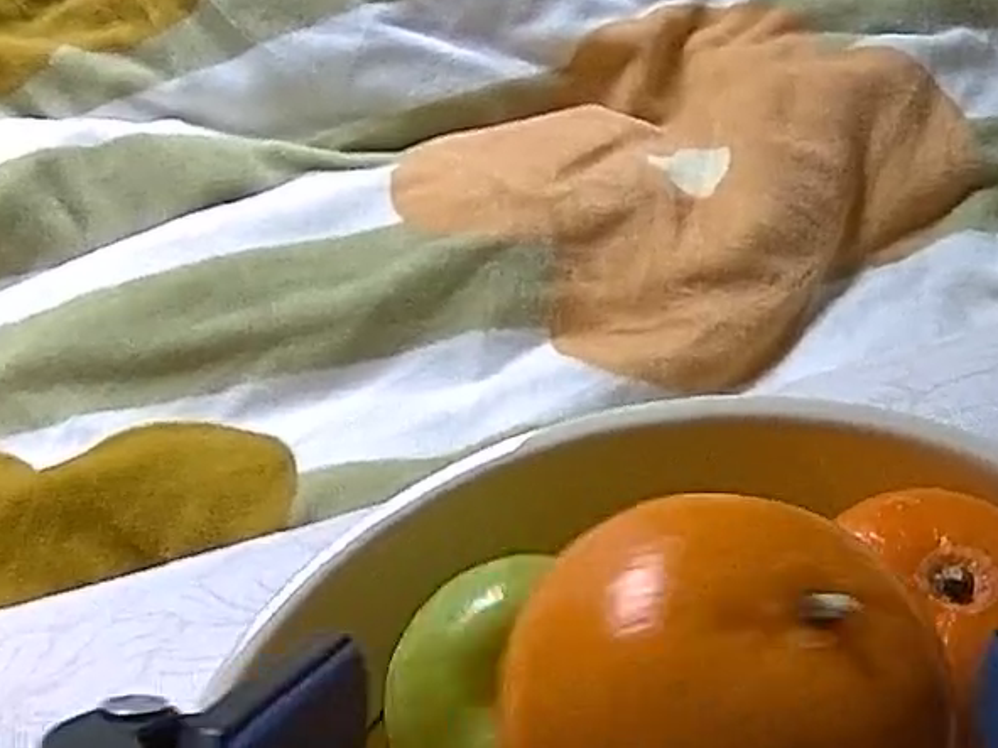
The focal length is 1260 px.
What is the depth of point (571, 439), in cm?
24.0
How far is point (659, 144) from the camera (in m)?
0.631
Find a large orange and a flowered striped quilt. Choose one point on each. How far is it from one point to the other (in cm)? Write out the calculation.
Large orange: pixel (723, 708), depth ≈ 14.2 cm
Flowered striped quilt: pixel (113, 189), depth ≈ 62.3 cm
Offset in the image plane ≈ 33.2 cm
Depth offset = 62.3 - 14.2 = 48.1 cm
Total distance = sqrt(offset in the image plane^2 + depth offset^2) = sqrt(33.2^2 + 48.1^2) = 58.4 cm
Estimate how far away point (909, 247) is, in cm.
58.6
